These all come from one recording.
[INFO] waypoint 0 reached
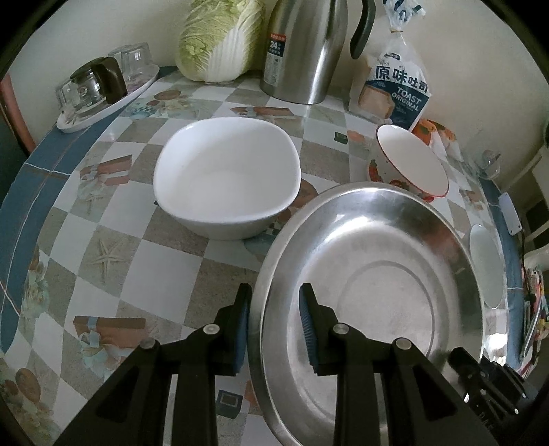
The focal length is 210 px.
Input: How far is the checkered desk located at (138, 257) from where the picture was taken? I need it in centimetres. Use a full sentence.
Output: From where the picture was taken, the checkered desk located at (138, 257) is about 17 cm away.
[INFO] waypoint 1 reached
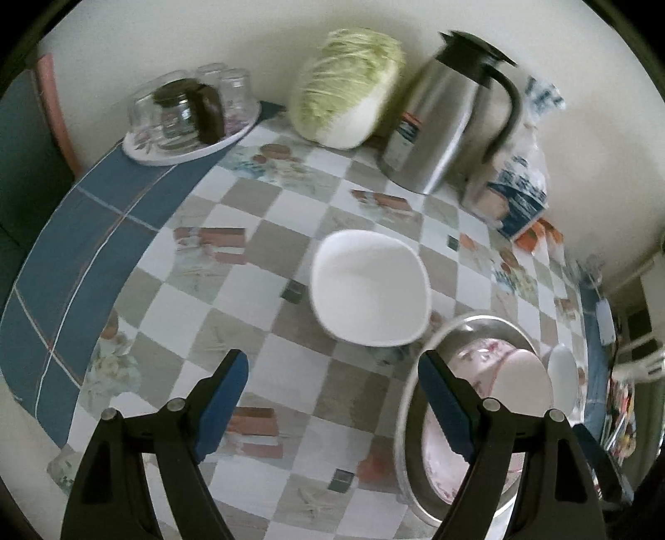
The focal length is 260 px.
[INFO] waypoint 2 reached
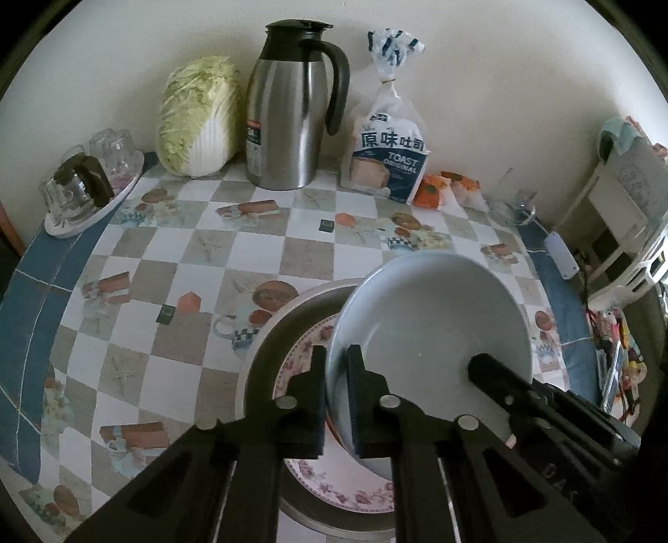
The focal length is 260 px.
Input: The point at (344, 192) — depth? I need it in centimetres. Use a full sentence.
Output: The distance from the camera to the point at (344, 192) comes out to 41 cm.
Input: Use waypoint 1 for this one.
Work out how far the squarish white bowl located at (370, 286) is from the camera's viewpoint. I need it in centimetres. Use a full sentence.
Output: The range from the camera to the squarish white bowl located at (370, 286) is 29 cm.
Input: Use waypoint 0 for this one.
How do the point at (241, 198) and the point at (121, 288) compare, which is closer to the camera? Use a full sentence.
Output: Between the point at (241, 198) and the point at (121, 288), the one more in the foreground is the point at (121, 288).
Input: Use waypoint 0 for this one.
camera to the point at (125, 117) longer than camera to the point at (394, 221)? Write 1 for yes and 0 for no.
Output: 1
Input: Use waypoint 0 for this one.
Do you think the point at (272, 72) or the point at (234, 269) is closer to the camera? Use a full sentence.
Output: Comparing how far the point at (272, 72) and the point at (234, 269) are from the camera, the nearer is the point at (234, 269).
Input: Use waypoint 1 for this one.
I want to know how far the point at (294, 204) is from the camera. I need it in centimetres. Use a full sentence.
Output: The image puts the point at (294, 204) at a depth of 32 cm.
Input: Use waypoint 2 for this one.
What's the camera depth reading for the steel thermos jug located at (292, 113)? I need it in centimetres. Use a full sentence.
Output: Along the camera's viewing axis, the steel thermos jug located at (292, 113) is 30 cm out.
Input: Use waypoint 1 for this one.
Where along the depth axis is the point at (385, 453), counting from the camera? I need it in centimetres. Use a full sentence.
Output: Seen from the camera, the point at (385, 453) lies at a depth of 21 cm.
